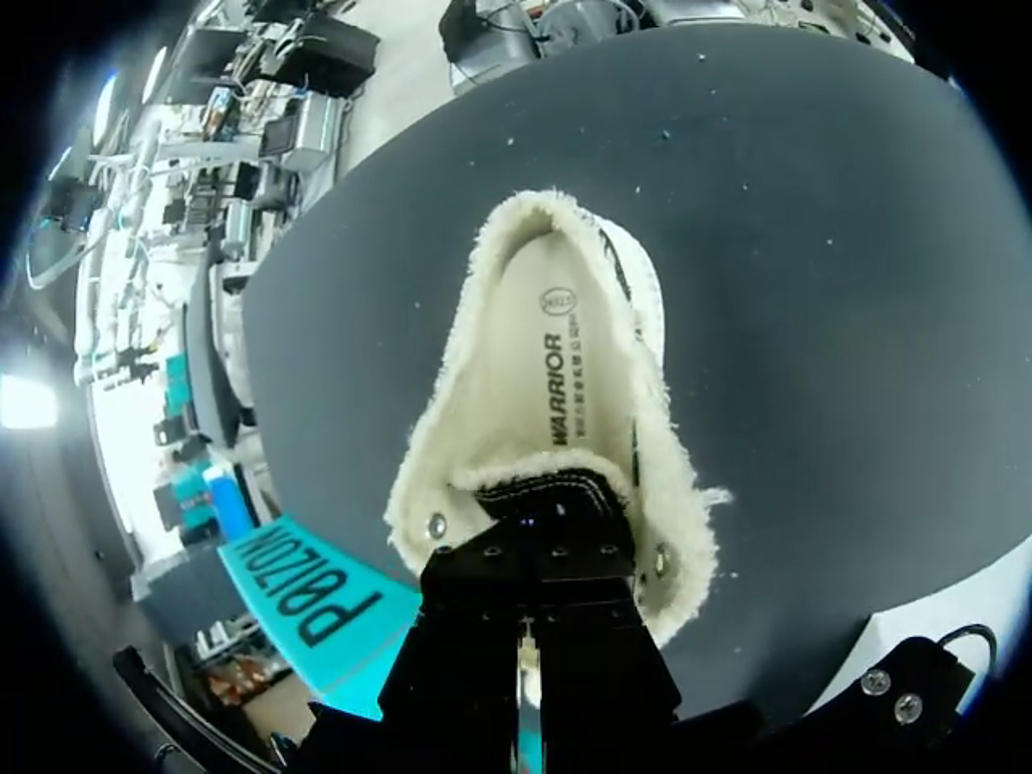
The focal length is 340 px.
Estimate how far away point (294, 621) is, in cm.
22.7
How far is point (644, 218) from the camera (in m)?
0.14
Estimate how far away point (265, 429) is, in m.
0.44
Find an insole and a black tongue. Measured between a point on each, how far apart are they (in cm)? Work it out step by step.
Insole: at (545, 386), depth ≈ 13.7 cm
Black tongue: at (582, 492), depth ≈ 10.9 cm
Gap across the image ≈ 3.7 cm
Depth gap = 13.7 − 10.9 = 2.8 cm
Distance = √(gap across the image² + depth gap²) = √(3.7² + 2.8²) = 4.6 cm
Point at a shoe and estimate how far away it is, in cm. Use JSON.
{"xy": [528, 331], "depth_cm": 13.9}
